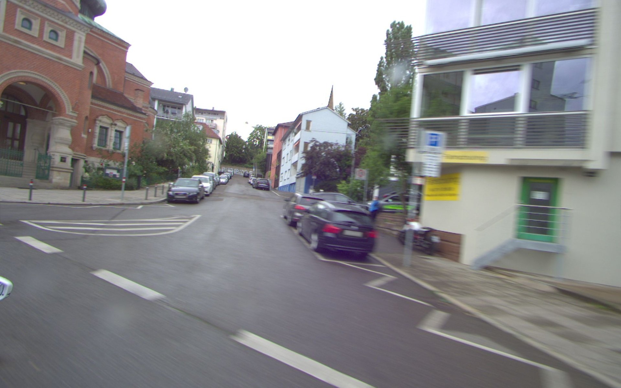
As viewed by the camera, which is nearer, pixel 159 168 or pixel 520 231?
pixel 520 231

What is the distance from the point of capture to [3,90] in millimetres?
17609

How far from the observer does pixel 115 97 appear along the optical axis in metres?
28.4

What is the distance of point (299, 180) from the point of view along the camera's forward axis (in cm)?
3899

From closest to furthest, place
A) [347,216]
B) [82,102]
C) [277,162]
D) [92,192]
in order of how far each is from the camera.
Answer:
1. [347,216]
2. [92,192]
3. [82,102]
4. [277,162]

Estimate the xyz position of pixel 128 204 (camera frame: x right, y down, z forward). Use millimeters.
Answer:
(-8950, 80, 15588)

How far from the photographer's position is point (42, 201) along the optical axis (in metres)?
13.2

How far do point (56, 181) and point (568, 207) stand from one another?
25.8 meters

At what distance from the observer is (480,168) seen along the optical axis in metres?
10.1

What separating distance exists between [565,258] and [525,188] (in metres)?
2.16

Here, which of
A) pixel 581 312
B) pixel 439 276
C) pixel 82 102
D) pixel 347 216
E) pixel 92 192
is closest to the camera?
pixel 581 312

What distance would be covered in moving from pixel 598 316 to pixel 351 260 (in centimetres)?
516

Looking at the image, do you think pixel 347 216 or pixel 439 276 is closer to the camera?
pixel 439 276

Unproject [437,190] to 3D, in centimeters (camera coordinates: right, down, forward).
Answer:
(458, -44, 1162)

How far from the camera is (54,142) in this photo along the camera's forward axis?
21510 mm

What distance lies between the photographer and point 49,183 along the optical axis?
19769 millimetres

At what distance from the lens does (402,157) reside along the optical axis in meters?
16.2

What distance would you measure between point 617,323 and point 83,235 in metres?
10.7

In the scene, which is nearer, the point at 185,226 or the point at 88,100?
the point at 185,226

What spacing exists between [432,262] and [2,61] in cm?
2392

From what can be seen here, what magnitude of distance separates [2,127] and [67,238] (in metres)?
21.3

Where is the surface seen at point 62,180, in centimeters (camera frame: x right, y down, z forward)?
(-1587, -137, 2033)

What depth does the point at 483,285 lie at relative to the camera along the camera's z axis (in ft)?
24.2
